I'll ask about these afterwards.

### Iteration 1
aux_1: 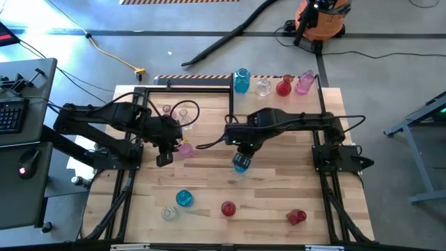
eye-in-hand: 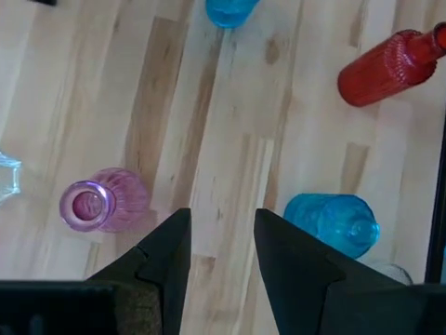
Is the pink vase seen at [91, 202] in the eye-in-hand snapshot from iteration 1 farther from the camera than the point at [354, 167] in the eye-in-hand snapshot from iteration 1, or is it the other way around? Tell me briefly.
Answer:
Probably the point at [354, 167] in the eye-in-hand snapshot from iteration 1.

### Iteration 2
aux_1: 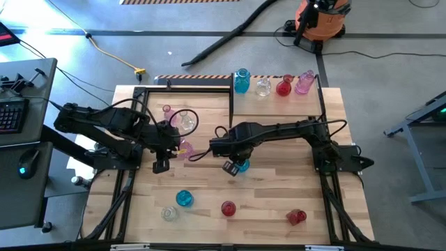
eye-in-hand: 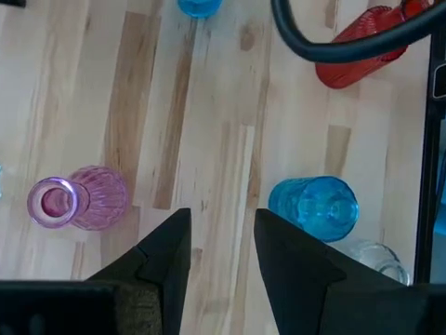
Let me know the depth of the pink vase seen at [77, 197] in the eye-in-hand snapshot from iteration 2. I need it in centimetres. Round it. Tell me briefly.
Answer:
20 cm from the camera.
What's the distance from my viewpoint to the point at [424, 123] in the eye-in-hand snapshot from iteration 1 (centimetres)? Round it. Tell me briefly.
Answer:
Approximately 42 cm.
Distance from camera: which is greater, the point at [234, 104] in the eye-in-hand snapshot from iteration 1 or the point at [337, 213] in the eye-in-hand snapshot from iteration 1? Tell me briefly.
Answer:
the point at [234, 104] in the eye-in-hand snapshot from iteration 1
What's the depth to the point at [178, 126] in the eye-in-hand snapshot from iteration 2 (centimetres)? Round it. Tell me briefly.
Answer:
Its depth is about 36 cm.
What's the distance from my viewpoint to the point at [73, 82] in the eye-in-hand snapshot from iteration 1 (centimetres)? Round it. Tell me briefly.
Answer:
About 34 cm from the camera.
